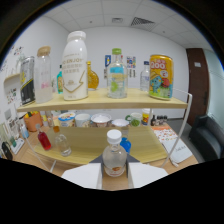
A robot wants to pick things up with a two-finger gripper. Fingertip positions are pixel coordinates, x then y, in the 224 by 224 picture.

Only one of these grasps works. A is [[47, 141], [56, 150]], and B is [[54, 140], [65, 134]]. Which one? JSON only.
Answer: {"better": "B", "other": "misses"}

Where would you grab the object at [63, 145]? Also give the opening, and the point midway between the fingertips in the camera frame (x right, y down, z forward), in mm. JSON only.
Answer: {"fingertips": [[53, 140], [65, 133]], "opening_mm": 44, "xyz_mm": [-144, 66, 203]}

